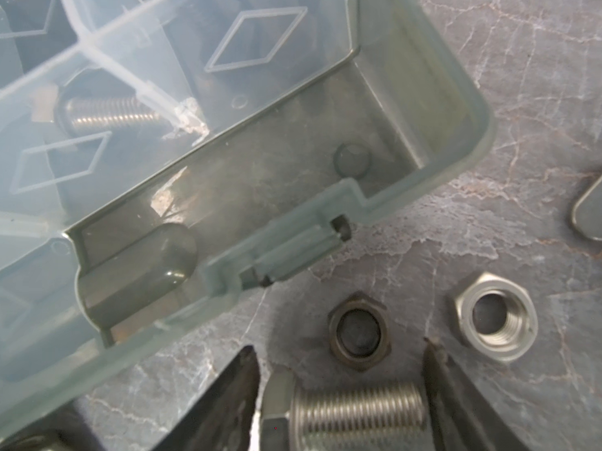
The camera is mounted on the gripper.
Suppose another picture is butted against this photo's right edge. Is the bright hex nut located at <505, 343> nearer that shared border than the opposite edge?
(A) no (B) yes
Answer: B
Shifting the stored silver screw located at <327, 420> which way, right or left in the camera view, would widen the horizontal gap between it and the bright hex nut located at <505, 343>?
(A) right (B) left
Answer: B
